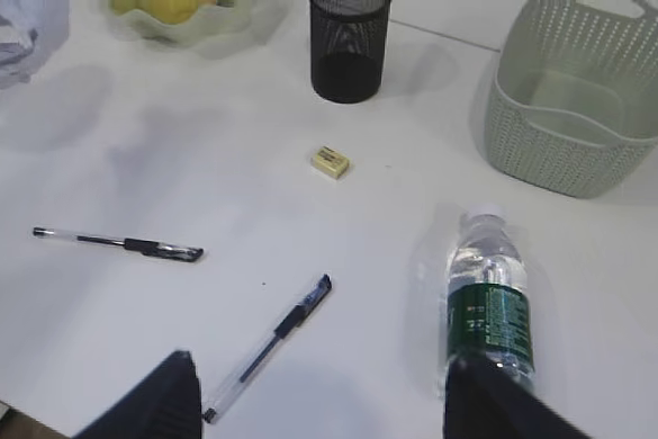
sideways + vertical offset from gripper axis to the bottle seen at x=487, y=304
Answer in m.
0.123 metres to the right; 0.126 metres down
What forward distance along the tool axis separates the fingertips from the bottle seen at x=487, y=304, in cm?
24.0 centimetres
